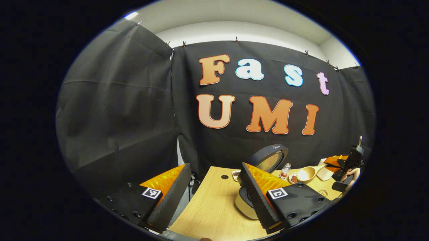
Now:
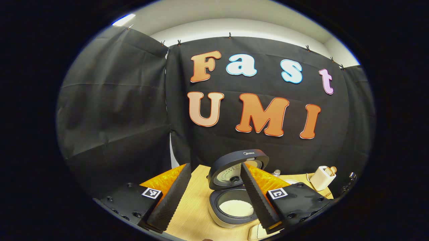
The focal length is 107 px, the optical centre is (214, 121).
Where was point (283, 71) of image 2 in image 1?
[286, 75]
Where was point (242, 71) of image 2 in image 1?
[251, 75]
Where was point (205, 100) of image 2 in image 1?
[216, 102]
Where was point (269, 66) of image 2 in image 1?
[274, 71]
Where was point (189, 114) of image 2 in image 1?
[198, 117]
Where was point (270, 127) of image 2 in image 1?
[277, 126]
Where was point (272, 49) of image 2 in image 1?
[276, 55]
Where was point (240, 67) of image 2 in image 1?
[248, 71]
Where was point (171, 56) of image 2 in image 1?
[176, 58]
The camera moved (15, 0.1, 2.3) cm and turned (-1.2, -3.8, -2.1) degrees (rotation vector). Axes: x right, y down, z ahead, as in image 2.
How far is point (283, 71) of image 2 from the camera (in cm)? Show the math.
Same point in image 1: (286, 75)
Lens distortion: too large to triangulate
Estimated depth ≈ 60.2 cm
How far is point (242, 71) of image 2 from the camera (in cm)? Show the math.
Same point in image 1: (251, 75)
Lens distortion: too large to triangulate
Estimated depth ≈ 71.0 cm
